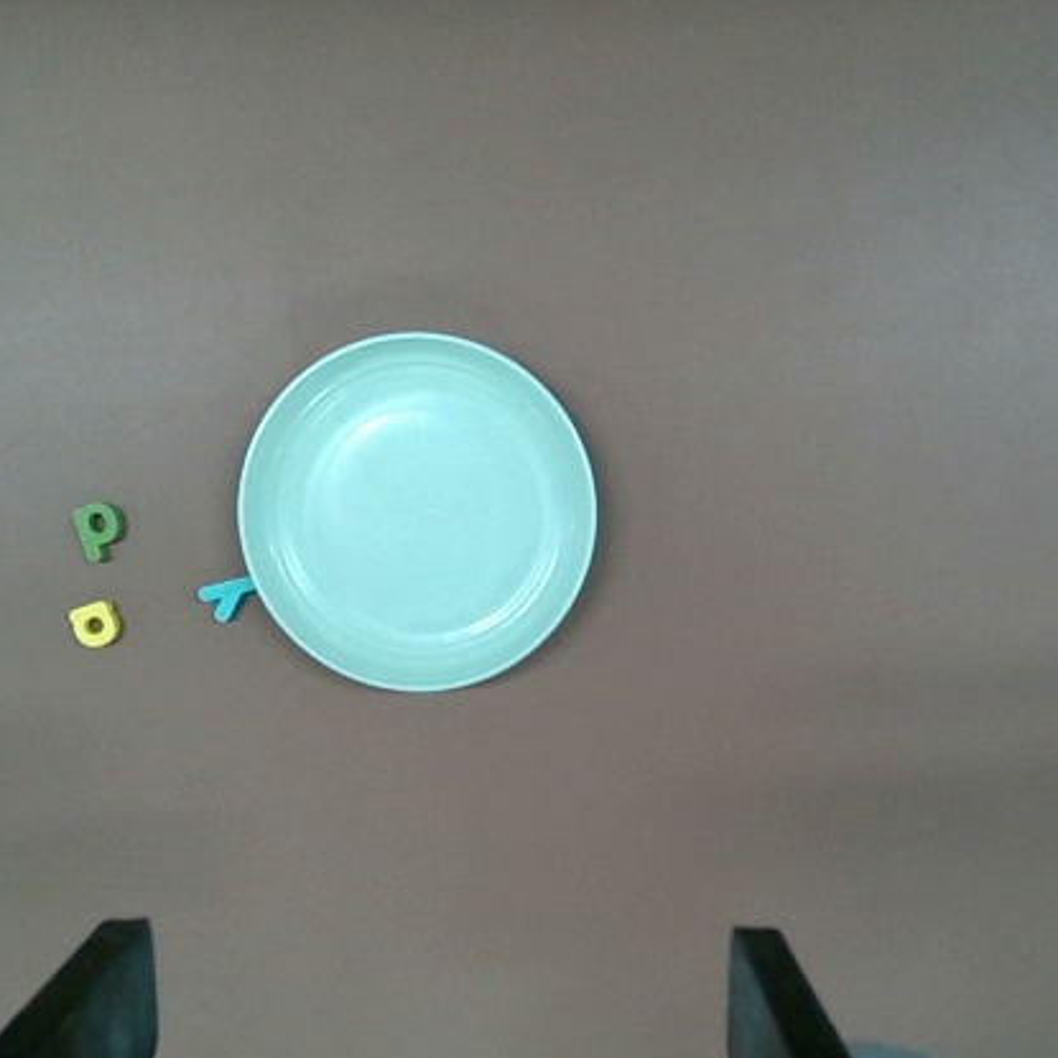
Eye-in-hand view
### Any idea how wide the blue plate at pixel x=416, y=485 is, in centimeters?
19.7 cm wide.

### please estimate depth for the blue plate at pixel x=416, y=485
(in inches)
Estimated at 22.1 in.

